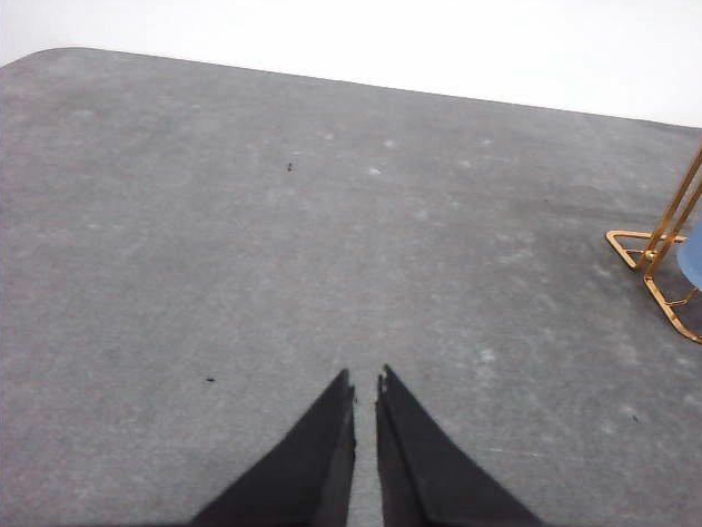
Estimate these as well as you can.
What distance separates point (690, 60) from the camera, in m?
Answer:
It's roughly 0.654 m from the lens.
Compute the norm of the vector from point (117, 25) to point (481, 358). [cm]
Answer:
Estimated: 64.8 cm.
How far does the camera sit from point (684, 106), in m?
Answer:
Estimated at 0.689 m.
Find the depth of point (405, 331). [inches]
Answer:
Roughly 11.8 in from the viewpoint.
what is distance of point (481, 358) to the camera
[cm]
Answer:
About 28.9 cm.
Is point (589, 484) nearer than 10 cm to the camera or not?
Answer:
no
